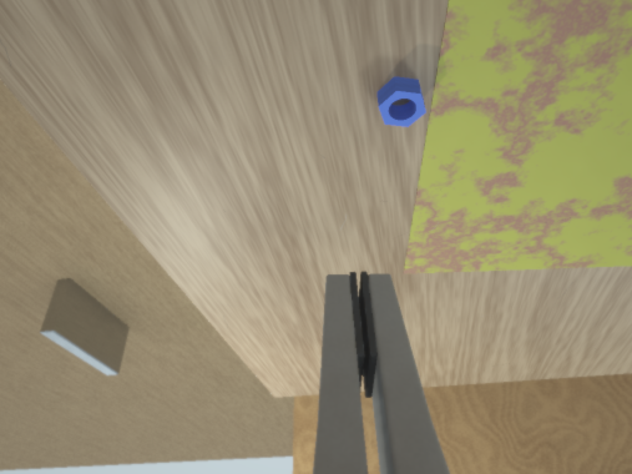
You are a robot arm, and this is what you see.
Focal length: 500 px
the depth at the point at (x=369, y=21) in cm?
19.9 centimetres
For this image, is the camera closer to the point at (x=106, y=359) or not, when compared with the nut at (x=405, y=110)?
no
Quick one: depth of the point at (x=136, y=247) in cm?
171.6 centimetres
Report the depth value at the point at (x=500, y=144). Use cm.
25.3 centimetres
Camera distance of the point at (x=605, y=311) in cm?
41.1 centimetres
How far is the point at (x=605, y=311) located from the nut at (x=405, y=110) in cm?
29.5 centimetres
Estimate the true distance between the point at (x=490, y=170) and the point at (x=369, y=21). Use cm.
11.3 centimetres
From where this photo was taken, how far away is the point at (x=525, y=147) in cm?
25.5 centimetres
